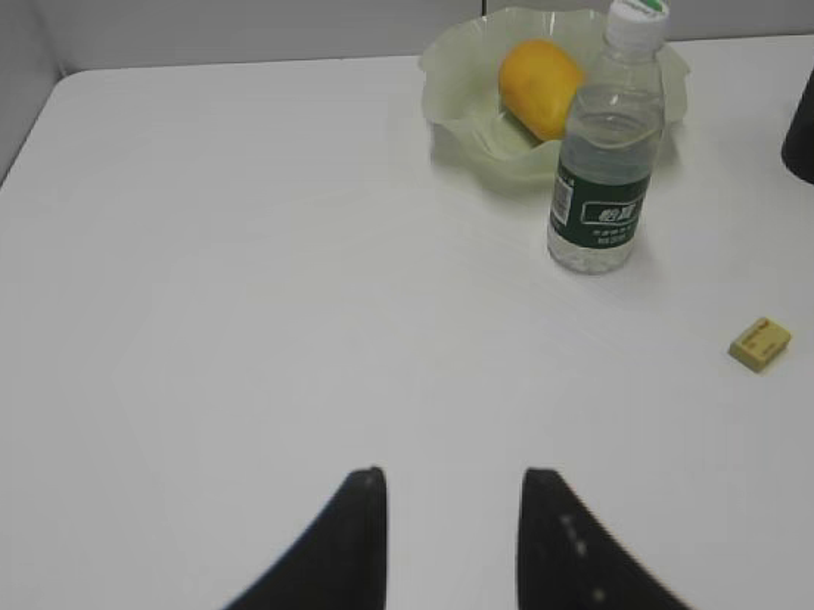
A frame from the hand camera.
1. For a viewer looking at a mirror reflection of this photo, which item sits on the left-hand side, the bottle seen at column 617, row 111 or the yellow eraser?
The yellow eraser.
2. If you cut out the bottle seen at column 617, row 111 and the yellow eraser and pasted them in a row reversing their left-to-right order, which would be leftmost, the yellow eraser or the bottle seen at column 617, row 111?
The yellow eraser.
